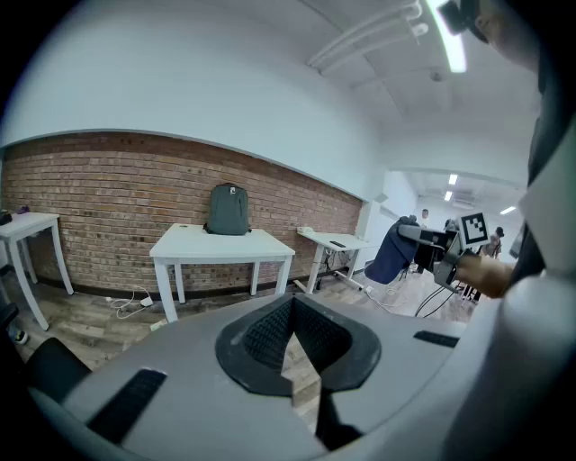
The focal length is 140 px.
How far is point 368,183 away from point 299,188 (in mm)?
1377

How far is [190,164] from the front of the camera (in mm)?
874

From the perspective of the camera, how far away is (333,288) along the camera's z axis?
1.818m

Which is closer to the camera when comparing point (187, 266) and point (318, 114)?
point (187, 266)

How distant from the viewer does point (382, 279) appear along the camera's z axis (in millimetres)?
272

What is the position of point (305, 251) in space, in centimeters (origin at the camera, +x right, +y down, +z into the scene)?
(20.7, 30.4, 176.8)

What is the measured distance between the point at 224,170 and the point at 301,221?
38.59 inches

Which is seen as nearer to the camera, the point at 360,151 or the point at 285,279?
the point at 285,279

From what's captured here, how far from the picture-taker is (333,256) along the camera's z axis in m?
2.152

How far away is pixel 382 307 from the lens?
1.438m

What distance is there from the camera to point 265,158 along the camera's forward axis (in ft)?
3.550

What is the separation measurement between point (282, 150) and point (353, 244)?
123.6cm

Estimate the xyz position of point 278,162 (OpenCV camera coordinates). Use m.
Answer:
(-0.102, -0.599, 1.152)

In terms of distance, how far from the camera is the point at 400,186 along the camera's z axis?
9.349 feet

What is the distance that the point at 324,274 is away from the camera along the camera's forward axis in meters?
2.128

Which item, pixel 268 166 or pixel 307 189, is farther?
pixel 307 189

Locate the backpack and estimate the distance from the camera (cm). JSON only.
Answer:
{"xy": [227, 210], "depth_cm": 90.6}

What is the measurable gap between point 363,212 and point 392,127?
5.866 feet
